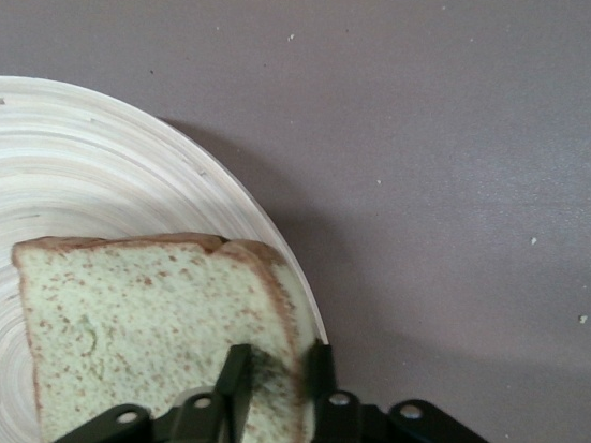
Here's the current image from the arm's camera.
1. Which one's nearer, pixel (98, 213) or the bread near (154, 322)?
the bread near (154, 322)
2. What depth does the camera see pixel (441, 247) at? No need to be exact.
198 millimetres
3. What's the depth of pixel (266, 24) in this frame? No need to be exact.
211 millimetres
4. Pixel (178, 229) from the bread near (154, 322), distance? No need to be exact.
45 millimetres
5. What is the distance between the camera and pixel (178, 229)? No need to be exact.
195 millimetres
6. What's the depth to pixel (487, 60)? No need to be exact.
192 millimetres
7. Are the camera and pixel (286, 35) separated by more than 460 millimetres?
nope
